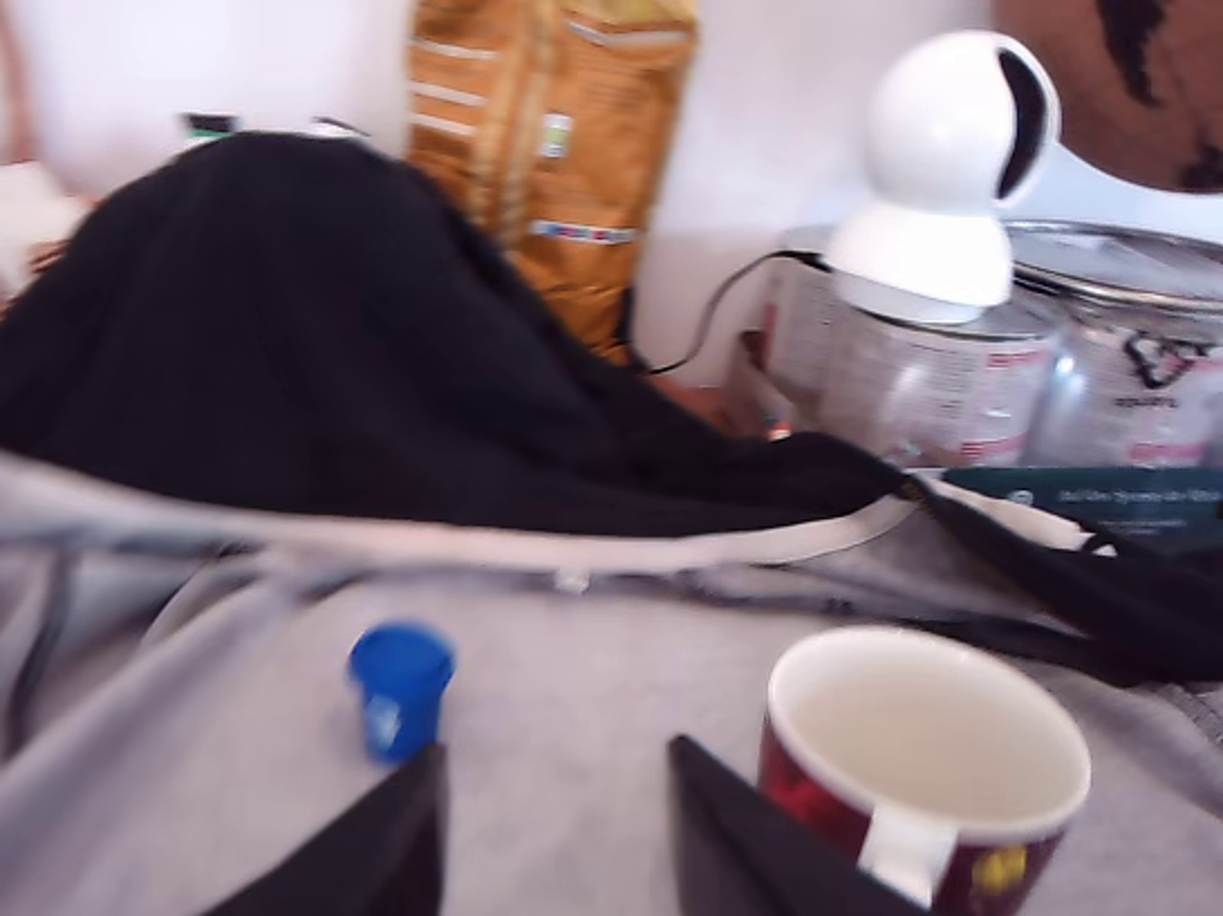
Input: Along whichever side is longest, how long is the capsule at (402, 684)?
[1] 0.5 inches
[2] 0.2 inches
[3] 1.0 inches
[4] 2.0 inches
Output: [4] 2.0 inches
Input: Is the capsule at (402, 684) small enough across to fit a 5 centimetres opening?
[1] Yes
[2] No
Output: [1] Yes
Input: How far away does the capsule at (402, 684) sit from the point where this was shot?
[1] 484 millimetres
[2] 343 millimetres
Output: [2] 343 millimetres
